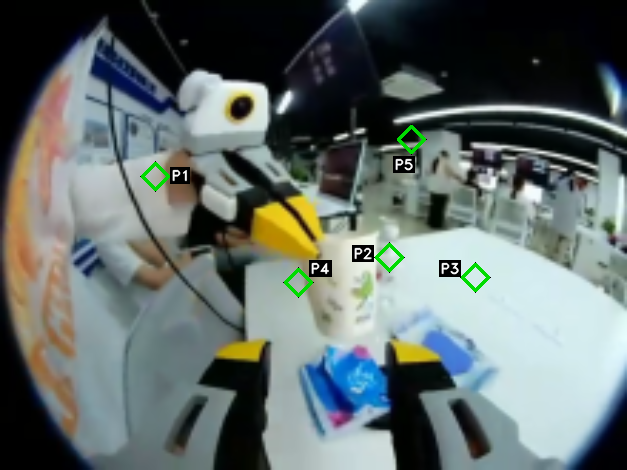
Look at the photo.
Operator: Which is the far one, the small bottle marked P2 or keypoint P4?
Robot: keypoint P4
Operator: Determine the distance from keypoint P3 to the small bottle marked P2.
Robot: 35.9 cm
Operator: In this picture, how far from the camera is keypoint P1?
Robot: 15.8 cm
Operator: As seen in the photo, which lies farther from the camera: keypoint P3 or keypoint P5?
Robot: keypoint P5
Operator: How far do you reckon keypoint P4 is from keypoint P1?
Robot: 43.5 cm
